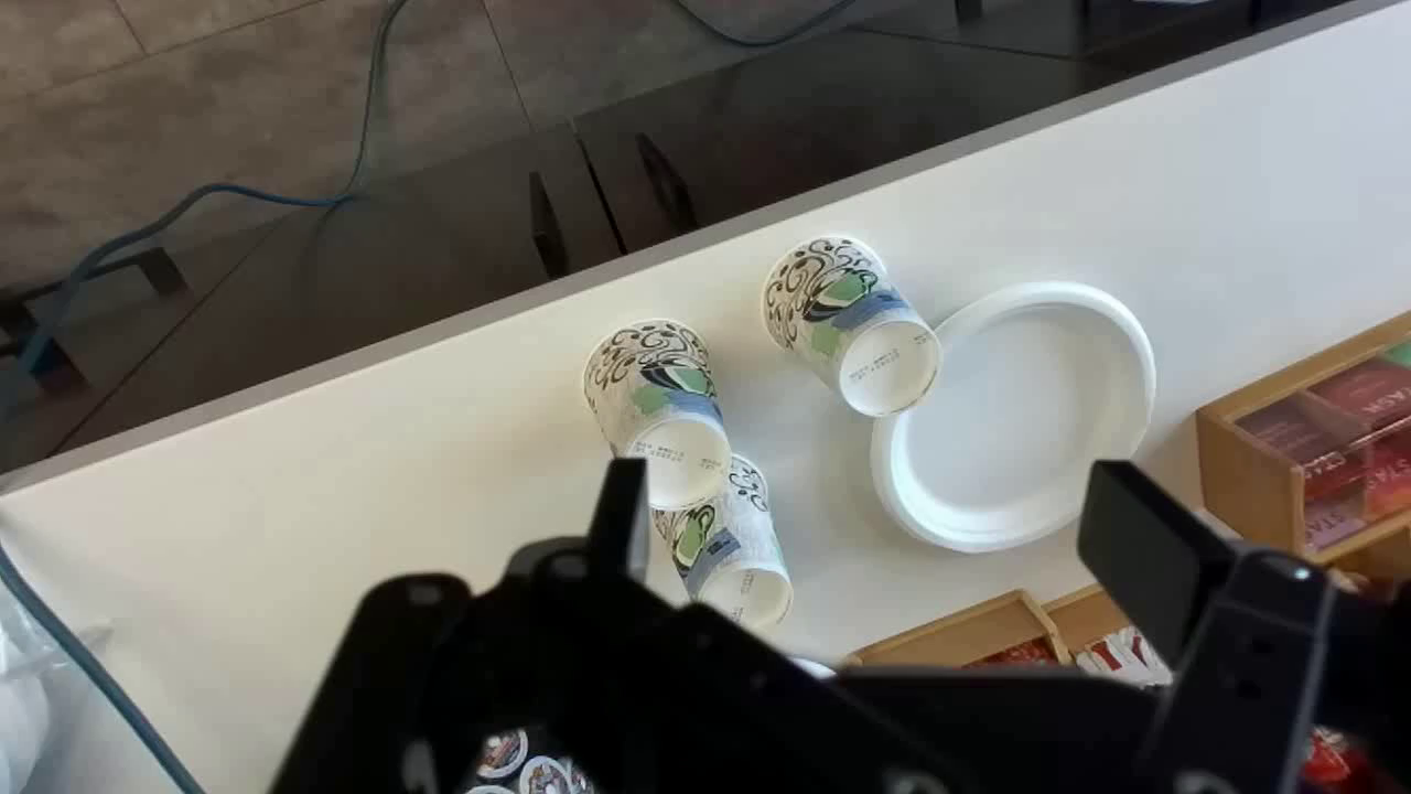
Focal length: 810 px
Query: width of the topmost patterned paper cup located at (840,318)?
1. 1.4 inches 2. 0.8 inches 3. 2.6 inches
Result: 3
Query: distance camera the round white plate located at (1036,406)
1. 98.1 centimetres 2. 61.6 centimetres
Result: 2
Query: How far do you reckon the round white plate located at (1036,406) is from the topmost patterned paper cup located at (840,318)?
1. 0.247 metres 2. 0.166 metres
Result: 1
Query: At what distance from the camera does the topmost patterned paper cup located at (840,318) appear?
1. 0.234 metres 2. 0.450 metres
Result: 2
